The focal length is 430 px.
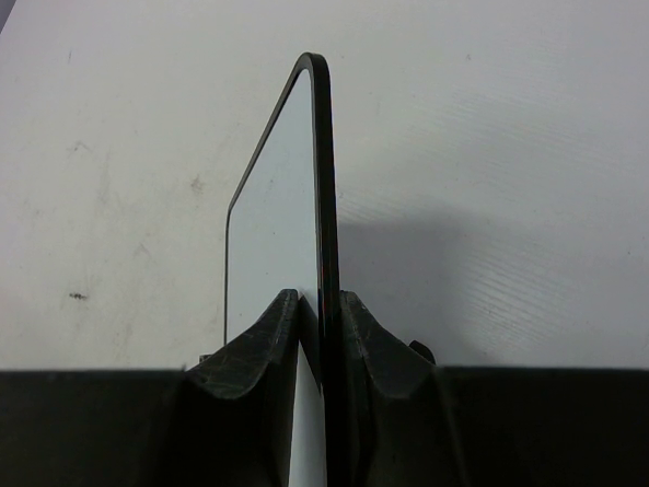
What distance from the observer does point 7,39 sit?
1.967 feet

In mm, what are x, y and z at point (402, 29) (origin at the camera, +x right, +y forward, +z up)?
(60, 328, 165)

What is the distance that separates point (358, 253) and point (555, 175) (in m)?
0.134

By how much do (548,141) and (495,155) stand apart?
0.032 meters

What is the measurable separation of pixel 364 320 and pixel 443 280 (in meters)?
0.180

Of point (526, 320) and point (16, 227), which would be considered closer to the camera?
point (526, 320)

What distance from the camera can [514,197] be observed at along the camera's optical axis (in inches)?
10.61

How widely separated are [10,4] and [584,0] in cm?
76.2

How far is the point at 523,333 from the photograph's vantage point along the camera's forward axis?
0.253 m

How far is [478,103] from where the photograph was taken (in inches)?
11.47

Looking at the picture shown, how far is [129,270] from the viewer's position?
40.3cm

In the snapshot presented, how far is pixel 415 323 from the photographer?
28.0 centimetres

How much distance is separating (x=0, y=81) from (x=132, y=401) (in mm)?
741

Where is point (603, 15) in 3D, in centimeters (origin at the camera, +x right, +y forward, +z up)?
(17.5, 26.8, 14.3)

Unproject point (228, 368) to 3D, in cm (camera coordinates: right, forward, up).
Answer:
(-1.8, 8.0, -2.3)

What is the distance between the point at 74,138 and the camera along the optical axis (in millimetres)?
482

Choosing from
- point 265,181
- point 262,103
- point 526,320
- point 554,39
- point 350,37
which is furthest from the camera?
point 262,103

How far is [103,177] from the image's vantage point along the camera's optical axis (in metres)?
0.446

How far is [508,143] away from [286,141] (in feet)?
0.559

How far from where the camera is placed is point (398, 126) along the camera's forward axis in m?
0.313

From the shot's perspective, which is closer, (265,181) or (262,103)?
(265,181)

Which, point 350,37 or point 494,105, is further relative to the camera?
point 350,37

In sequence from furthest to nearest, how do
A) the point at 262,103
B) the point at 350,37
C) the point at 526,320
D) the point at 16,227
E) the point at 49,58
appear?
the point at 49,58, the point at 16,227, the point at 262,103, the point at 350,37, the point at 526,320
